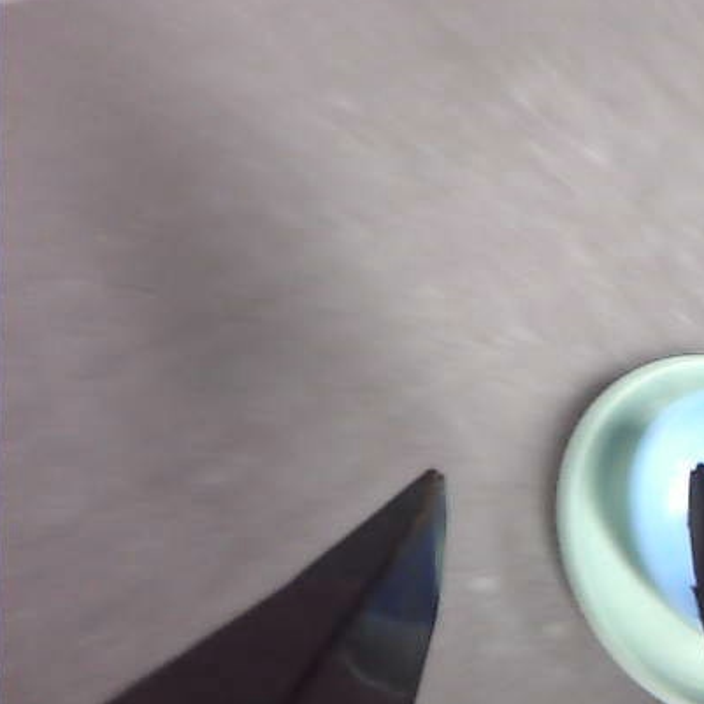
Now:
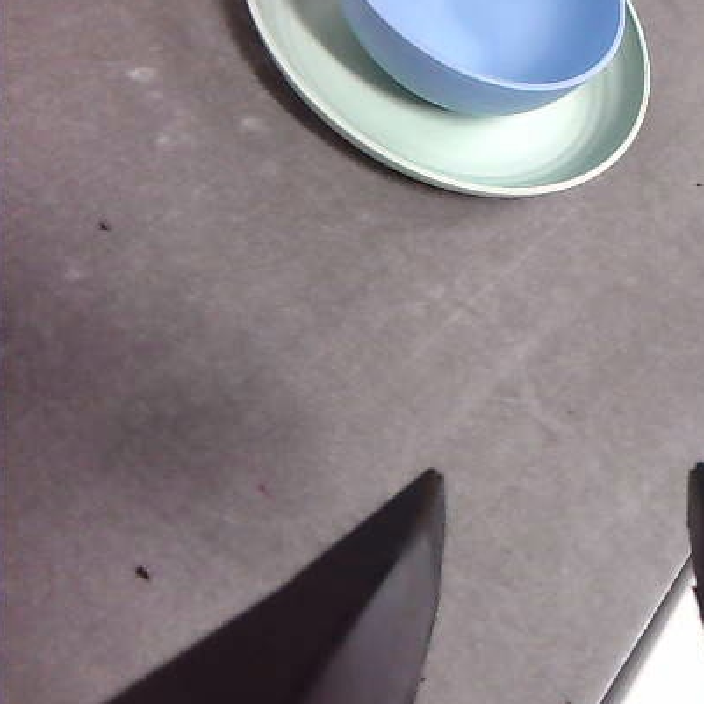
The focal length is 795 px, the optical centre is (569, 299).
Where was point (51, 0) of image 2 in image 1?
hidden
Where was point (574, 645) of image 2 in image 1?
out of view
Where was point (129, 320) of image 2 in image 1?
out of view
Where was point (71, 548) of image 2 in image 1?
out of view
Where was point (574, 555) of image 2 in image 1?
out of view
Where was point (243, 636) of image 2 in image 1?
on the gripper
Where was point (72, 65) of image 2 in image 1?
hidden
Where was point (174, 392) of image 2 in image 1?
out of view
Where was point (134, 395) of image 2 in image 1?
out of view
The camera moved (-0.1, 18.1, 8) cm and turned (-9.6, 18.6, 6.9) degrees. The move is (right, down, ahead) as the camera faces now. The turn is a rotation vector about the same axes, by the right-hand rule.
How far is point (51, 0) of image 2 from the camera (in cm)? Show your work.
Match in image 1: hidden, so can't triangulate
Depth ≈ 31.1 cm
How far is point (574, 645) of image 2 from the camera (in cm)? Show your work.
Match in image 1: out of view, so can't triangulate
Depth ≈ 30.9 cm
